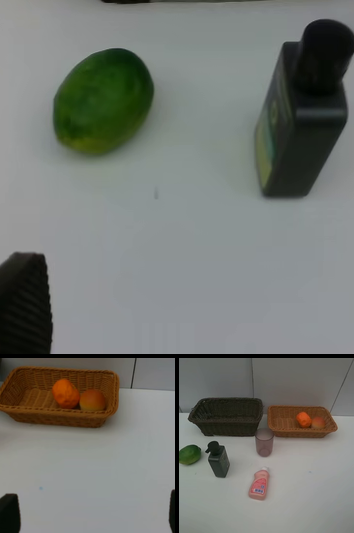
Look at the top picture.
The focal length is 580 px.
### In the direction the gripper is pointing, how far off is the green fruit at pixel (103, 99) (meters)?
That'd be 0.262 meters.

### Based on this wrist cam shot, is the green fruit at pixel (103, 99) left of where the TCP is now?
yes

